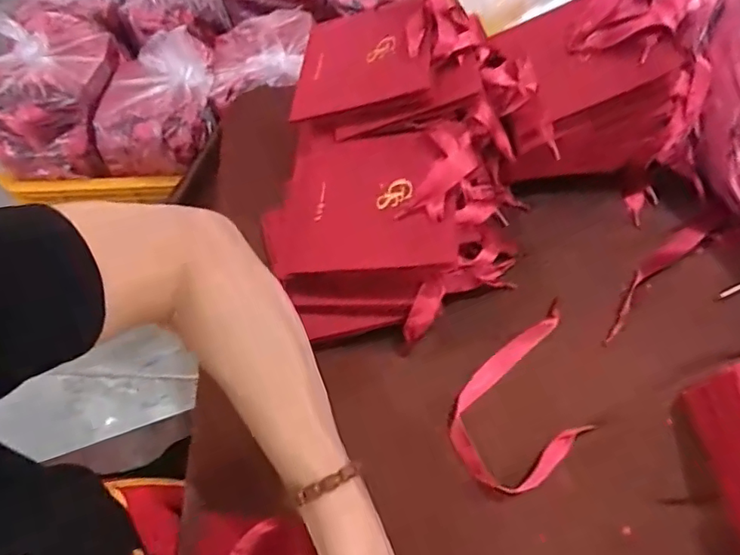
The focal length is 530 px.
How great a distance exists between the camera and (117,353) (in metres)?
1.01

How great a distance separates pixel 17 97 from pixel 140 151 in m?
0.16

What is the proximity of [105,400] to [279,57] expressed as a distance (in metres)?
0.72

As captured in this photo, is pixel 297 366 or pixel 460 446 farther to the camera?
pixel 460 446

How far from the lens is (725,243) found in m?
0.50

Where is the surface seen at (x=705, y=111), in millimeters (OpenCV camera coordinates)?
(306, -151, 479)

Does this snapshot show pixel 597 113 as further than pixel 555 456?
Yes

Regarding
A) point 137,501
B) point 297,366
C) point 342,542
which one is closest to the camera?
point 342,542

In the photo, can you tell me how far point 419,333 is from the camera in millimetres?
438

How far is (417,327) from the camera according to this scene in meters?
0.44

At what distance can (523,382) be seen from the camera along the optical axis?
1.573 feet

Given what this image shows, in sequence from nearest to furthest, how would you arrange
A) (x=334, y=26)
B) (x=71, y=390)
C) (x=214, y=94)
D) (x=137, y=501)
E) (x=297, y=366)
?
(x=297, y=366)
(x=137, y=501)
(x=334, y=26)
(x=214, y=94)
(x=71, y=390)

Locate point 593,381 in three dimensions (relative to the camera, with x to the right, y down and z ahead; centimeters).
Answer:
(19.6, 9.1, 45.9)

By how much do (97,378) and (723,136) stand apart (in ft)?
3.41

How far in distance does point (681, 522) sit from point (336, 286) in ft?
1.04

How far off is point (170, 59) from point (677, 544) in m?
0.77

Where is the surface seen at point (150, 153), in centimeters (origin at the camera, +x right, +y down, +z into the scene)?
(-27.8, -15.8, 66.6)

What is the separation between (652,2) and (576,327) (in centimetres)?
29.4

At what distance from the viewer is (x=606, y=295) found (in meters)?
0.48

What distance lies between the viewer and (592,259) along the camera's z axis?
1.654 ft

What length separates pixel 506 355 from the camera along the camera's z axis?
0.45m

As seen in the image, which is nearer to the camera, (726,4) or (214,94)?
(726,4)

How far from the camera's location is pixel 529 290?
0.49m
